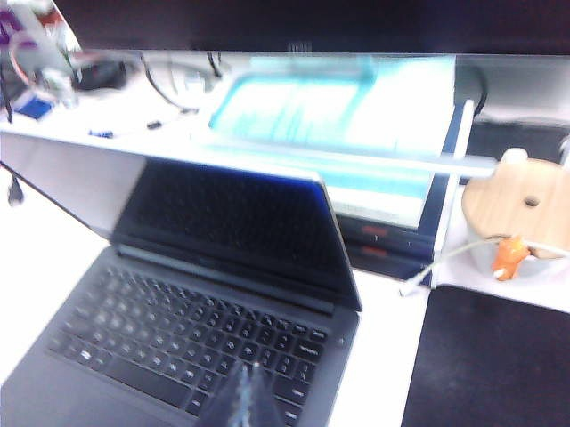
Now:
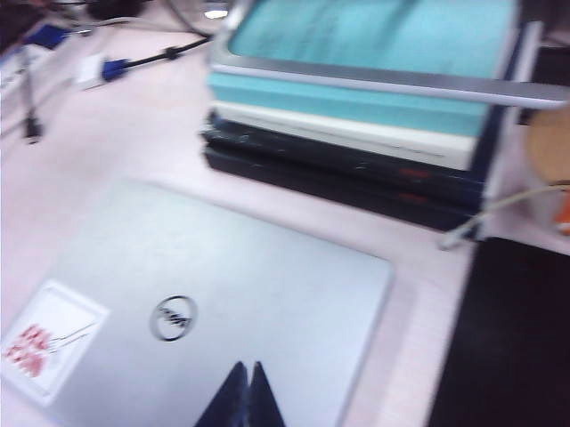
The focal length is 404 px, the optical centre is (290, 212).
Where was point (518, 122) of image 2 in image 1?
[459, 185]
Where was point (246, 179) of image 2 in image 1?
hidden
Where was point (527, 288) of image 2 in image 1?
[476, 328]
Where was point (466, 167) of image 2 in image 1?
[416, 225]
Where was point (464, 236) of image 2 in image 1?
[420, 283]
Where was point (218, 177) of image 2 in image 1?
hidden
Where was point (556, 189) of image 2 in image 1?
[490, 242]
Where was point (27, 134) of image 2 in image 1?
[8, 198]
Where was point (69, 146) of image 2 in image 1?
[53, 210]
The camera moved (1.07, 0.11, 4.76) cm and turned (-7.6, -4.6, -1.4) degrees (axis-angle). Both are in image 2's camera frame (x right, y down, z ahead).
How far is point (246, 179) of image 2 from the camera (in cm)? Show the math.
Match in image 1: hidden, so can't triangulate
Depth ≈ 44.7 cm
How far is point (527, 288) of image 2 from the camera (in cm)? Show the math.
Match in image 1: (476, 328)
Lens distortion: small
With the camera's turn undone = (476, 328) rotated by (7.6, 4.6, 1.4) degrees = (508, 280)
Disparity in x = 508 - 527 = -19 px
Pixels from centre = 508 - 290 = 218 px
Depth = (focal length · move right - pixels from centre · move ahead) / disparity = (404 · 1.07 - 218 · 4.76) / (-19) = (432.28 - 1037.68) / (-19) = -605.4 / (-19) = 31.9 cm
